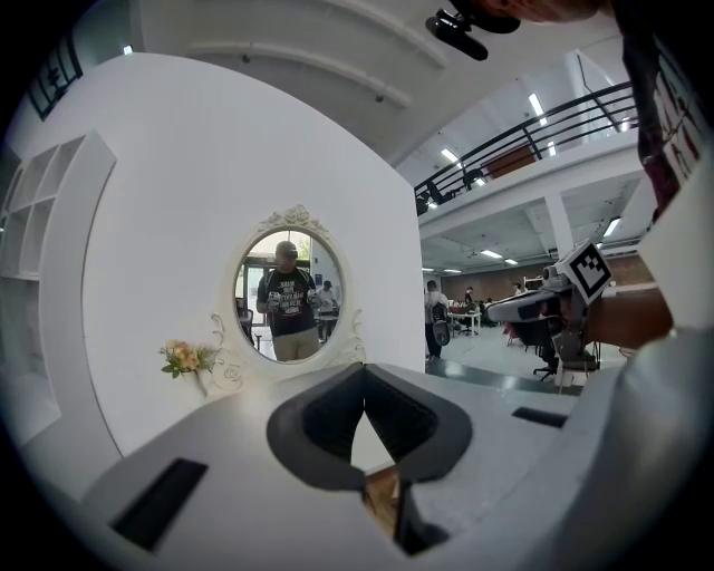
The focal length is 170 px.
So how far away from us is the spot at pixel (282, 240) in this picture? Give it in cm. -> Close to 64.2 cm.
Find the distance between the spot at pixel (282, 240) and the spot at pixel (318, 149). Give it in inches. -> About 21.7 in apart.
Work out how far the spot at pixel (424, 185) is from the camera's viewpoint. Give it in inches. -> Roughly 134.5 in from the viewpoint.
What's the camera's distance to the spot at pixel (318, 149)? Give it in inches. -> Approximately 29.2 in.
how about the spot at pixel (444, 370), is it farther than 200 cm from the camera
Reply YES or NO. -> YES
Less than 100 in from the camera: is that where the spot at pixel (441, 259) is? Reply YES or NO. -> NO
